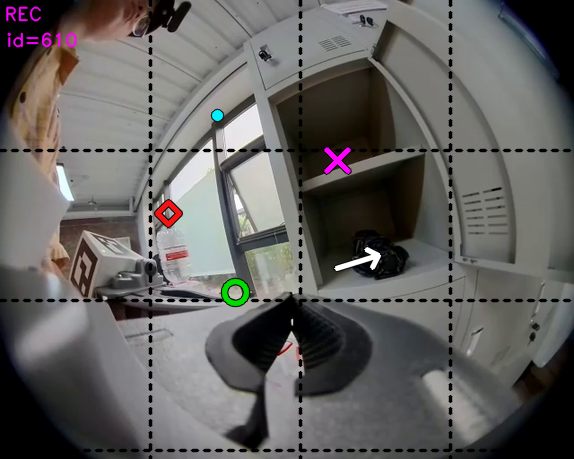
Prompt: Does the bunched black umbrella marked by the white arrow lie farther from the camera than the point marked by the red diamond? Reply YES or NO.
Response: NO

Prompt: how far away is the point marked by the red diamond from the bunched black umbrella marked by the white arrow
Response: 311cm

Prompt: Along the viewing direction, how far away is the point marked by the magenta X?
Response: 57cm

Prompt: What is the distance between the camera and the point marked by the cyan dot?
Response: 127cm

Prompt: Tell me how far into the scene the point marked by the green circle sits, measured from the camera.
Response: 152cm

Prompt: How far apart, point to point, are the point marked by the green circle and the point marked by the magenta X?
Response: 171cm

